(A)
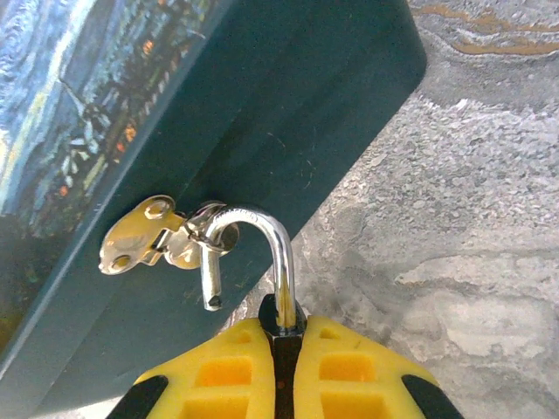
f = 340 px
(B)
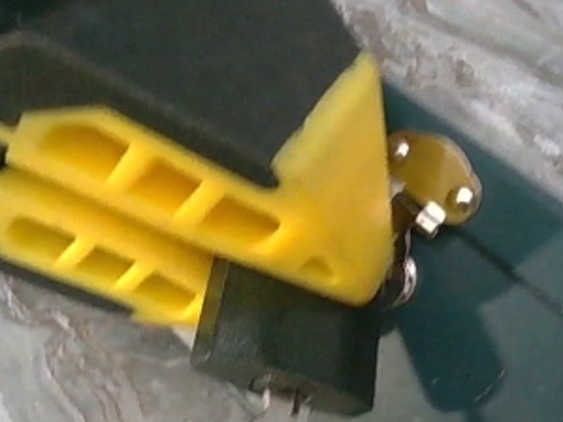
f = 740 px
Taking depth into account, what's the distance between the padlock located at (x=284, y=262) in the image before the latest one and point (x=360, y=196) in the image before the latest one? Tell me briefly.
About 4.6 centimetres, straight-line.
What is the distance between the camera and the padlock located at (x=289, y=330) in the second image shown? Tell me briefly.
11.8 centimetres or so.
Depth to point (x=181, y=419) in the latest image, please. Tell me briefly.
23.1 centimetres.
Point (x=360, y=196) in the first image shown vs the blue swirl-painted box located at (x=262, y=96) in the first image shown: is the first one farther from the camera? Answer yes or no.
yes
